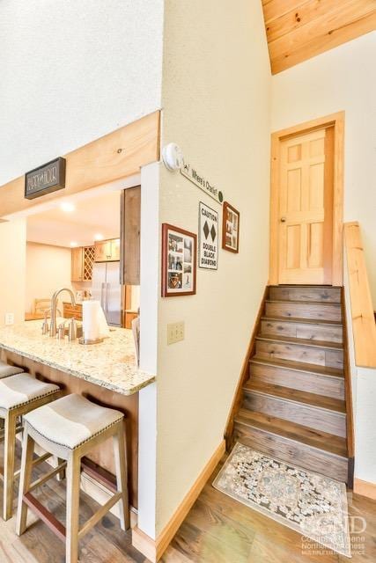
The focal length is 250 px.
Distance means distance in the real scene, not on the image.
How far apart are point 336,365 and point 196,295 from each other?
168cm

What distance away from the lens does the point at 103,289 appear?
4883 millimetres

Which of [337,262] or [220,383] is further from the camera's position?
[337,262]

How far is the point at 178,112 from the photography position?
129 centimetres

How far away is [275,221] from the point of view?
3340 millimetres

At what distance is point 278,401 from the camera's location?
213 centimetres

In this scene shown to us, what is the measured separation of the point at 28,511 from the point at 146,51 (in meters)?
2.69

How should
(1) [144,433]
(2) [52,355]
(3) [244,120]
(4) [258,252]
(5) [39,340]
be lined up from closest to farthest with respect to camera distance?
(1) [144,433] → (2) [52,355] → (5) [39,340] → (3) [244,120] → (4) [258,252]

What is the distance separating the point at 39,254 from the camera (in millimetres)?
6066

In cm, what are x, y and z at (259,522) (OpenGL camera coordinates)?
(41, -139, -142)

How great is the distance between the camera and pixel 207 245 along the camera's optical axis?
1.62 meters

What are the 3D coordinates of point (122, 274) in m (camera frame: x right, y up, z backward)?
(-0.39, 0.04, -1.46)

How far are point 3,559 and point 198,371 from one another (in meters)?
1.32

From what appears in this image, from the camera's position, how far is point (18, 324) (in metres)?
2.53

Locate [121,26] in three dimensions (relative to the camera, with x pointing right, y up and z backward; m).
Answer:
(-0.37, 1.41, -1.36)

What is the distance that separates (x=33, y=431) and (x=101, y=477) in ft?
1.82

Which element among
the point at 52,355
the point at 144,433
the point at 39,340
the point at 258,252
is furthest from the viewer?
the point at 258,252

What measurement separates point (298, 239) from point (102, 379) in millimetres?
3059

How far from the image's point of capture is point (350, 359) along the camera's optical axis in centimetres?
194

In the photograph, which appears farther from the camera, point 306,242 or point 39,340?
point 306,242

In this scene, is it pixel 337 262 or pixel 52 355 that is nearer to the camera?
pixel 52 355

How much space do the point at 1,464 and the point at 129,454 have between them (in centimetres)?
121

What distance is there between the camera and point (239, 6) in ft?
6.97
